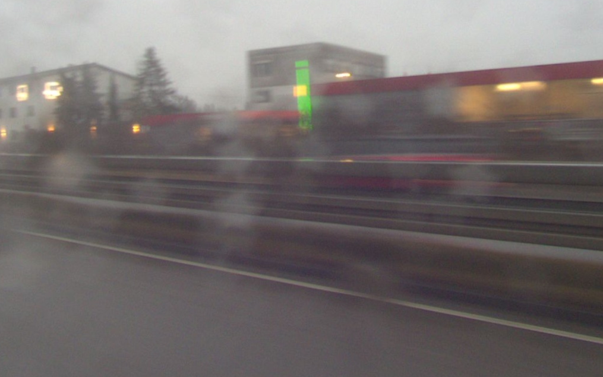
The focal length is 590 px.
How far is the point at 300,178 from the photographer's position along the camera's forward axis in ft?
25.3

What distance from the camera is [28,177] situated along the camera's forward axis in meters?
13.4

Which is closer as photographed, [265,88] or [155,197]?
[155,197]

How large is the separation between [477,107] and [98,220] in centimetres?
1659

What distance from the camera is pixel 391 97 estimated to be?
77.5ft

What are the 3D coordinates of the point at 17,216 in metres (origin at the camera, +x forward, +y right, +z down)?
(11.52, -5.62, 0.54)

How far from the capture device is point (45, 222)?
424 inches

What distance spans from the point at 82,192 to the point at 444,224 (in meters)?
6.85

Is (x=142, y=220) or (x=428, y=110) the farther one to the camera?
(x=428, y=110)

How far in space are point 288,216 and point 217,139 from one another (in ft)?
73.1

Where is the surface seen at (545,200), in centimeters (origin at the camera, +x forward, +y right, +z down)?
(633, 252, 12)

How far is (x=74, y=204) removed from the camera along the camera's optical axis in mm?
12533

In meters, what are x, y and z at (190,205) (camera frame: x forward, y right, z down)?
(8.64, -1.63, 0.24)

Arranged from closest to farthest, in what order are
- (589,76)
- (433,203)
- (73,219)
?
(433,203) < (73,219) < (589,76)

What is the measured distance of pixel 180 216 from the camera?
10.2 metres

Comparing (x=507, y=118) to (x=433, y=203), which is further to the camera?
(x=507, y=118)

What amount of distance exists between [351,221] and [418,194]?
947 millimetres

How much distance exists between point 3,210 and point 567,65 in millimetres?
34301

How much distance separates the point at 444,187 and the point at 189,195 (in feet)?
12.9

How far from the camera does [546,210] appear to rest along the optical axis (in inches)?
234

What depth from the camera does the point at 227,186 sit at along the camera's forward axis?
28.7 ft

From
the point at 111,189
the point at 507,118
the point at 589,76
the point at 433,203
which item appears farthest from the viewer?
the point at 589,76

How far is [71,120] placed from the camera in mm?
67722
